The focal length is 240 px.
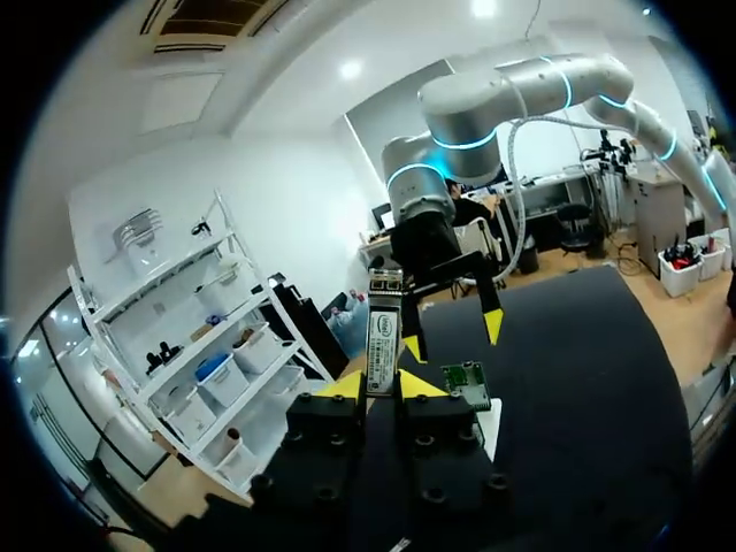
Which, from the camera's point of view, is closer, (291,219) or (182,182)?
(182,182)

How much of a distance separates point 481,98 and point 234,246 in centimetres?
185.5

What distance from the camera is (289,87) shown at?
1.541 m

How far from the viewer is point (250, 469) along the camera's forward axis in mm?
994

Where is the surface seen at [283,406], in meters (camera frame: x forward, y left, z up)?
(1.480, 0.690, -0.903)

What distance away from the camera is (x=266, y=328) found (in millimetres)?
1390

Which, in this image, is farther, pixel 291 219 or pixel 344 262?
pixel 344 262

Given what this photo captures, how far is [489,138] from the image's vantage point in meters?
0.265

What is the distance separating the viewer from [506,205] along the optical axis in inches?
85.17

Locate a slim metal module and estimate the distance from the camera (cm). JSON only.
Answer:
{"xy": [382, 327], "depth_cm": 9.7}

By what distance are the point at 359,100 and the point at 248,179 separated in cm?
179.6

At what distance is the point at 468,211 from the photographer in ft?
6.080

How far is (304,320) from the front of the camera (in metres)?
1.882

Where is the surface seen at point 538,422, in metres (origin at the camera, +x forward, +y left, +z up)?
(0.292, -0.271, -0.240)

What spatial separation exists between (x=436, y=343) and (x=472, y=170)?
481 millimetres

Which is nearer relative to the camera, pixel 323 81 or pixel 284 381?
pixel 284 381

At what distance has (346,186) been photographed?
10.182ft

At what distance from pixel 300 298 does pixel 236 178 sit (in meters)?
1.331
